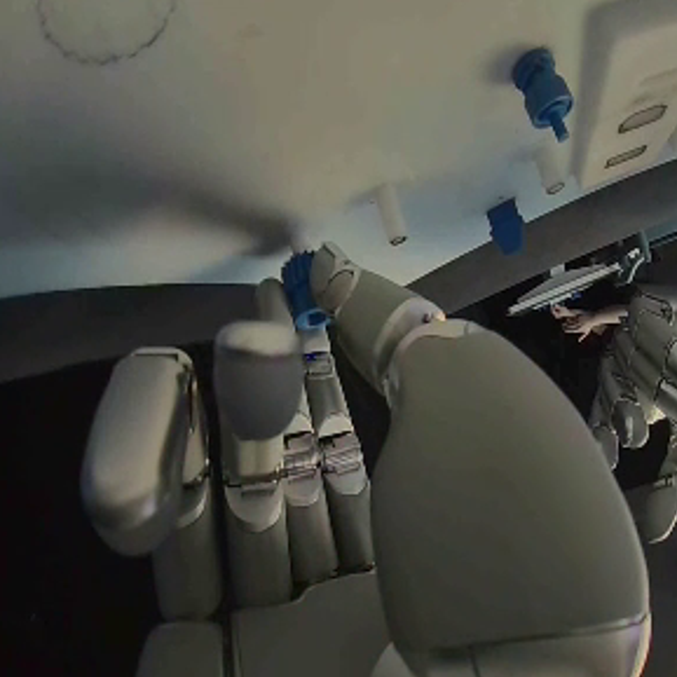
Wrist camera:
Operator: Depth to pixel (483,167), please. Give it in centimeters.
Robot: Somewhere near 12.2cm.
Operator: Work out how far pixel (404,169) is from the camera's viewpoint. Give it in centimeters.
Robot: That's 11.2cm.
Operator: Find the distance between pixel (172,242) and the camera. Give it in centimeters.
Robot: Somewhere near 10.2cm.
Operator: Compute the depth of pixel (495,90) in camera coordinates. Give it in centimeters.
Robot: About 7.9cm.
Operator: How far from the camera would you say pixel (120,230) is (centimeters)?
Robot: 8.4cm or so.
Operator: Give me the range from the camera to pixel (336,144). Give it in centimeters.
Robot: That's 8.9cm.
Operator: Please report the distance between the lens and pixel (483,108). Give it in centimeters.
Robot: 8.7cm, roughly.
